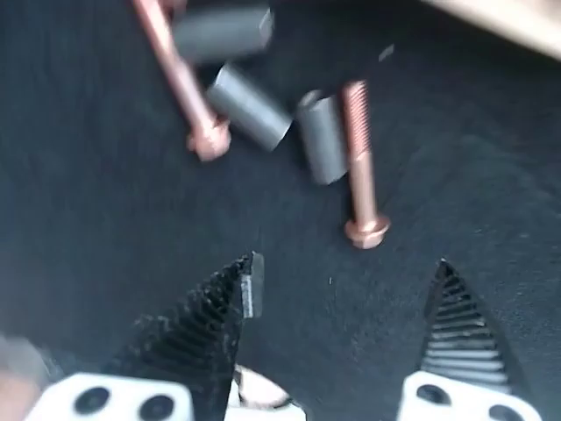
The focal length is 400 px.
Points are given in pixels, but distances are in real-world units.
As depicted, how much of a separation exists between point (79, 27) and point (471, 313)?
17.6 cm

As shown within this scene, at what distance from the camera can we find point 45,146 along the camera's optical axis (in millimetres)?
192

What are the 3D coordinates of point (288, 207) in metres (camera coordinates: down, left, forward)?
(0.001, -0.006, 0.205)

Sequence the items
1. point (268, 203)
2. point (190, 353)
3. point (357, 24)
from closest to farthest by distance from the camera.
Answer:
point (190, 353), point (357, 24), point (268, 203)

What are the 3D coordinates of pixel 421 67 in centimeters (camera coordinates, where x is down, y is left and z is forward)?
(-5.8, -6.1, 16.9)

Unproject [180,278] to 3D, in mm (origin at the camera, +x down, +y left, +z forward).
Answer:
(43, 56, 231)

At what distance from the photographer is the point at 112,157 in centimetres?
19.3

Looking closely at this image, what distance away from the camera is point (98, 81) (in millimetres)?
175

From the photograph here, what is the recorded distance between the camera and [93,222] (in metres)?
0.213

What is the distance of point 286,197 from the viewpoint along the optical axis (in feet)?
0.661

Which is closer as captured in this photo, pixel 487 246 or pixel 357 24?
pixel 357 24

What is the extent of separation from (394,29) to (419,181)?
0.071 metres

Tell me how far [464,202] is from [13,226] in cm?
23.7

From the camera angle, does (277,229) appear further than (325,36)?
Yes

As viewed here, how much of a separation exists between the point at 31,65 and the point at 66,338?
17.6 centimetres

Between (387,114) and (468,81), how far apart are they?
0.036m

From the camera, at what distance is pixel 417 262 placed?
219mm

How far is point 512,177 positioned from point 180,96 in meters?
0.160

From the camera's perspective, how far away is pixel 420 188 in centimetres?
19.7

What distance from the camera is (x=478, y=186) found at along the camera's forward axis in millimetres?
195

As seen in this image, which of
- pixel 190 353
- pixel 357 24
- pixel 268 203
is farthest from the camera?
pixel 268 203

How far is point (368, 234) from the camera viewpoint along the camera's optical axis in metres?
0.198

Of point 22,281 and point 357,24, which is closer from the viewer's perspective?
point 357,24
